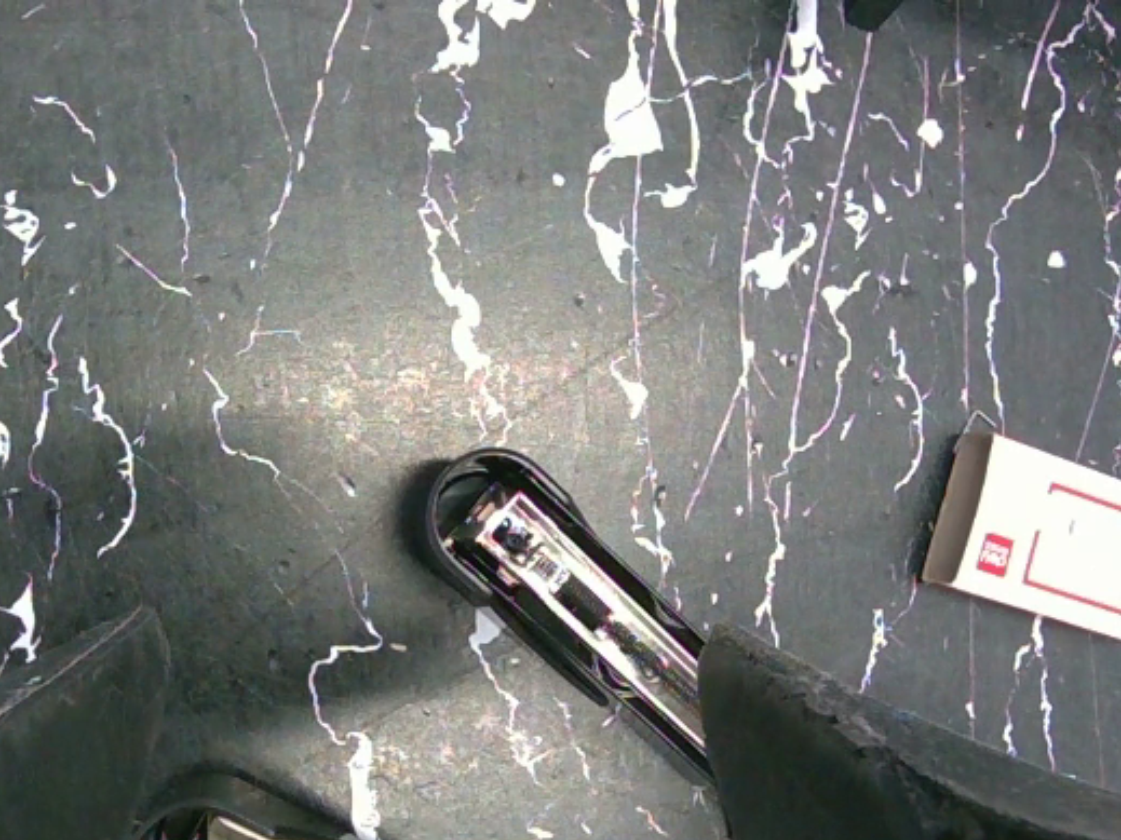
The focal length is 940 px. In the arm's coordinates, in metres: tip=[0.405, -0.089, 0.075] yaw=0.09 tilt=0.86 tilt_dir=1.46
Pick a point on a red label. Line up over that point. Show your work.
Red label: pixel (992, 560)
Where the gripper would land: (365, 598)
Error right in the picture: about 0.153 m
Error up in the picture: about 0.008 m
Picture right, in the arm's axes = (cos(yaw), sin(yaw)) = (cos(0.09), sin(0.09)) = (0.996, 0.090)
Picture up, in the arm's axes = (-sin(yaw), cos(yaw)) = (-0.090, 0.996)
Move = error right * picture right + error up * picture up = 0.153 * (0.996, 0.090) + 0.008 * (-0.090, 0.996) = (0.152, 0.022) m
New position = tip + move = (0.405, -0.089) + (0.152, 0.022) = (0.557, -0.067) m
Length of the move = sqrt(0.152^2 + 0.022^2) = 0.154 m
Lined up before the move (within 0.02 m)? 0.154 >= 0.02, so no
